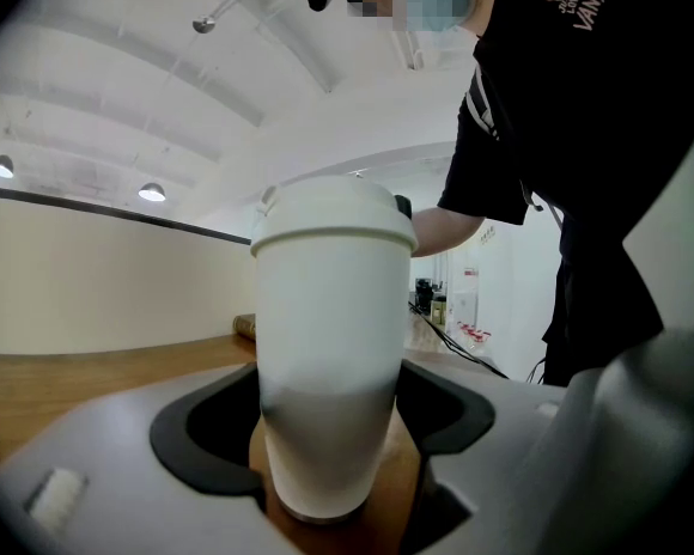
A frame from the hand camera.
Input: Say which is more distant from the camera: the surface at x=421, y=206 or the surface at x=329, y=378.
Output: the surface at x=421, y=206
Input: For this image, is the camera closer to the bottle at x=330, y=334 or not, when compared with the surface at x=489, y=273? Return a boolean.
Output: true
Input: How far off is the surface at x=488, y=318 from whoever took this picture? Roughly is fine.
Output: 166 cm
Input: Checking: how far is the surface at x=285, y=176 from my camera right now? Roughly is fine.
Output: 219 cm
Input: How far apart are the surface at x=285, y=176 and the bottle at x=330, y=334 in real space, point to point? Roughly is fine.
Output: 269 cm
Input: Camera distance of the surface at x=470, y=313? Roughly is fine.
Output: 220 cm
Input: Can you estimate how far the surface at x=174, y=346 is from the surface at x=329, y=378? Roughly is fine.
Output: 44 cm
